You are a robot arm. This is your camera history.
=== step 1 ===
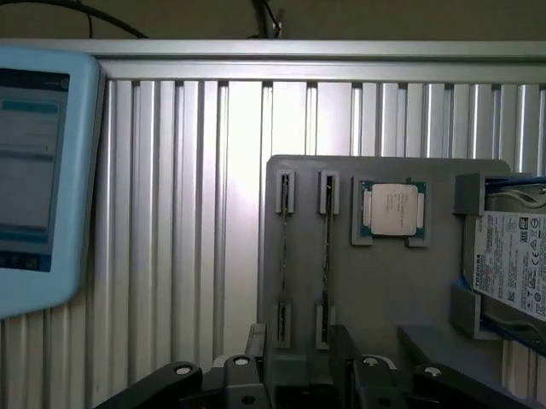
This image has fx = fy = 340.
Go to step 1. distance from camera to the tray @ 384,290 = 28.8 cm.
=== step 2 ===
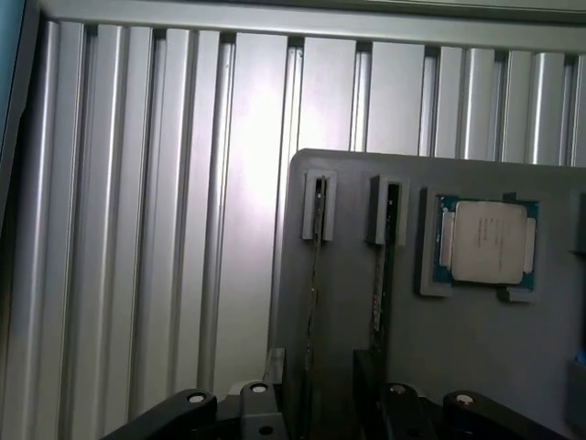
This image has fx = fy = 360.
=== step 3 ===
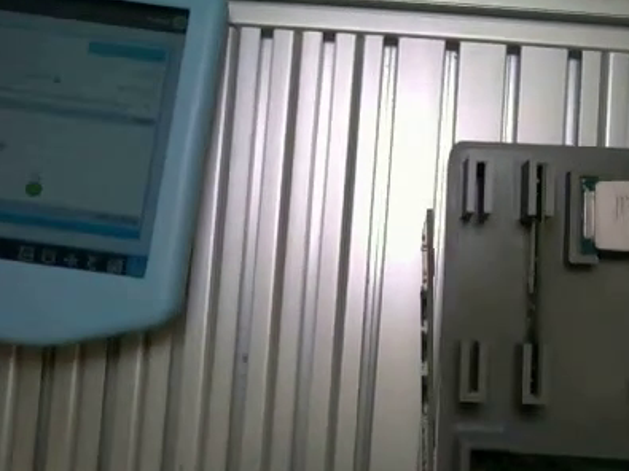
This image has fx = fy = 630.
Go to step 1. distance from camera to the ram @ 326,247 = 28.4 cm.
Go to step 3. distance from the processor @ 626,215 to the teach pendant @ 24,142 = 36.1 cm.
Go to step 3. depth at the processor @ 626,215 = 36.0 cm.
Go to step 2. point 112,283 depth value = 21.1 cm.
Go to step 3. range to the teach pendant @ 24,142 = 39.5 cm.
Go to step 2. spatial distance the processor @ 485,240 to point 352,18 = 14.6 cm.
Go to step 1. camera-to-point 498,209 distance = 23.4 cm.
